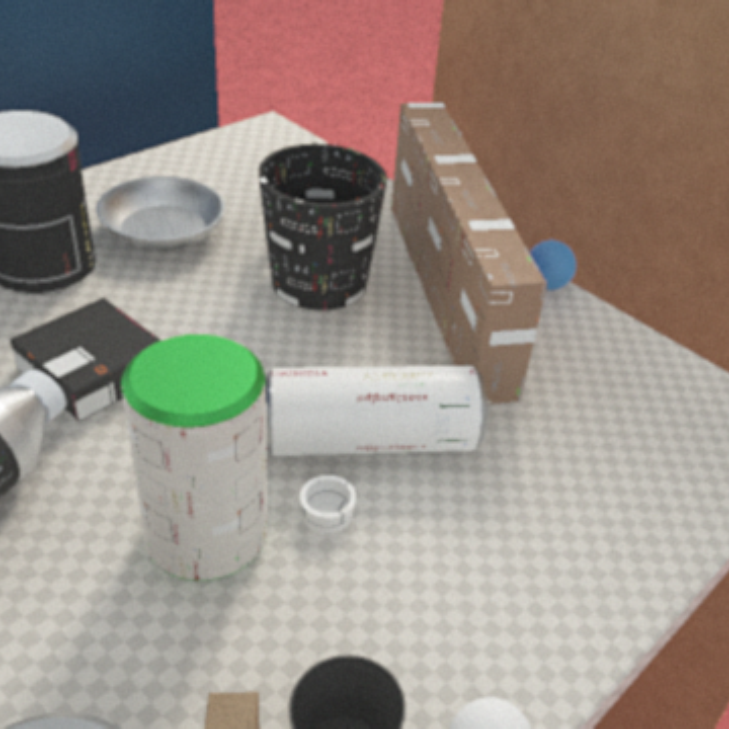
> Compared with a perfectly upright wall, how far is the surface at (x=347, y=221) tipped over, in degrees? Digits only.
5
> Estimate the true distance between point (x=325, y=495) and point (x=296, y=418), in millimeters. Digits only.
49
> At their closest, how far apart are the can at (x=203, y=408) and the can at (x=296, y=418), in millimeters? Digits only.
25
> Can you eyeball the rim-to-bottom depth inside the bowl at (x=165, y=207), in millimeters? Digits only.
19
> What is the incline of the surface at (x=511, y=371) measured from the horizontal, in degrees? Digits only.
90
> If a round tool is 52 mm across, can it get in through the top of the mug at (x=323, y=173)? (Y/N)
Y.
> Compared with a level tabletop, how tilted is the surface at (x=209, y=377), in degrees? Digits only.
0
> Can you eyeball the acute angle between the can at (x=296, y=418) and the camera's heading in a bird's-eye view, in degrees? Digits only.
82
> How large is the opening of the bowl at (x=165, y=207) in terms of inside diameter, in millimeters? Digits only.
93
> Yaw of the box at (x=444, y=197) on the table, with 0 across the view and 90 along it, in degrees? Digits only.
79
